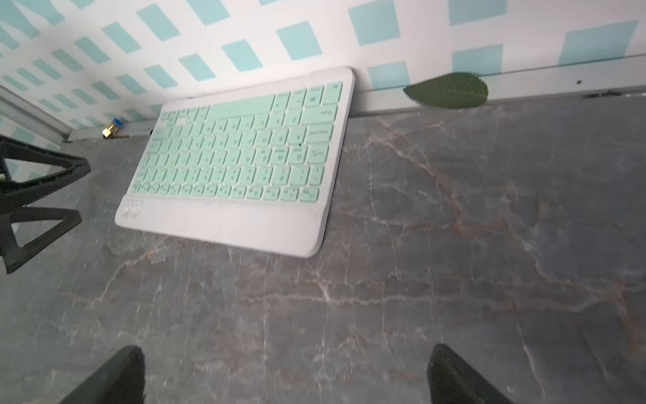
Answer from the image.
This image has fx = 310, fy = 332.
> Using depth, how far is the spot at column 201, row 196 from the spot at column 22, row 304?
~28.1 centimeters
> Determine whether the spot at column 486, row 244 is located at a distance greater than 7.3 centimeters from the camera.
yes
> quick check: the spot at column 139, row 394 or the spot at column 22, row 304 closer to cam?
the spot at column 139, row 394
> how far away is the spot at column 201, row 196 from the camera in this shot
~27.3 centimeters
> please estimate depth for the spot at column 414, row 312
~17.3 centimeters
> Would you say the spot at column 229, row 150 lies more than 20 centimeters from where the camera is?
yes
